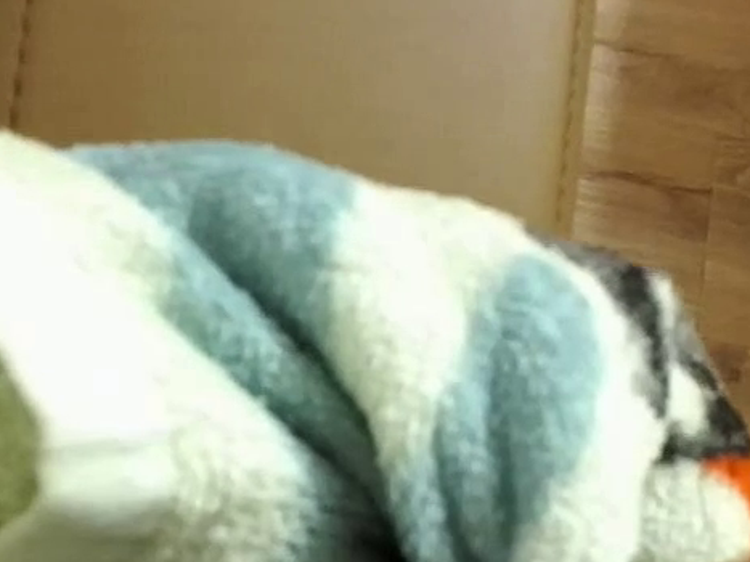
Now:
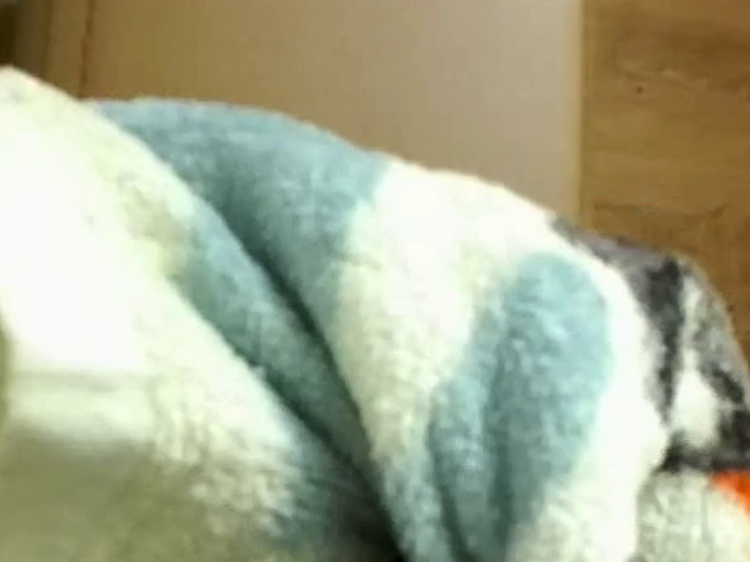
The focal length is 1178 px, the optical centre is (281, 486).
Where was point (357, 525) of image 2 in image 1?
moved
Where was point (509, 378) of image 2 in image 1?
moved
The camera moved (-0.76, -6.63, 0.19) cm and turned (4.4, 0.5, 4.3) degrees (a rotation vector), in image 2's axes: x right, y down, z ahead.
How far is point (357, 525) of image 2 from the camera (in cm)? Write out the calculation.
Match in image 1: it moved, so can't triangulate
Depth by eye ≈ 15.4 cm
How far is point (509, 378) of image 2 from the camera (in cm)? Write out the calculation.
Match in image 1: it moved, so can't triangulate
Depth by eye ≈ 14.3 cm
